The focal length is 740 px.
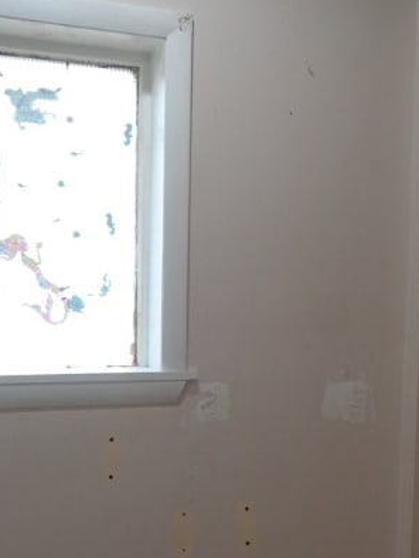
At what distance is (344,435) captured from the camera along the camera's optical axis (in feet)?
6.01

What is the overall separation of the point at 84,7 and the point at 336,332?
3.06 feet

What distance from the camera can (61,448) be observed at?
1642 mm

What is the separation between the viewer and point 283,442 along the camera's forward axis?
1794 millimetres

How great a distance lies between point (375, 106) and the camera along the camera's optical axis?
6.12ft

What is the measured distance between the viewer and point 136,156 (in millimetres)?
1817

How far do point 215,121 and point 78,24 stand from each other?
0.36 meters

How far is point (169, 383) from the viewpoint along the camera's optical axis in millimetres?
1703

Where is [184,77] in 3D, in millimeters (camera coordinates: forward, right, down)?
(1724, -53, -451)

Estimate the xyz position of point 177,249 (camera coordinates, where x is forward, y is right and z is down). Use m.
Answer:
(1.71, -0.07, -0.06)

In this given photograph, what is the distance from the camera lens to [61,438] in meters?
1.64

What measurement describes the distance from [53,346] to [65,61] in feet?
2.14

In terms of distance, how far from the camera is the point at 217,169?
1753 millimetres

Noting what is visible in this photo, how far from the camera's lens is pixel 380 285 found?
1.87m

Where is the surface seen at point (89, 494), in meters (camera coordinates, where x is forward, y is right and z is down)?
(1.66, -0.27, 0.49)

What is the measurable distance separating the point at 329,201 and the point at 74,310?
672mm

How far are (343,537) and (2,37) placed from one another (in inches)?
56.5

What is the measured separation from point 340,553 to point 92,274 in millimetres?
940
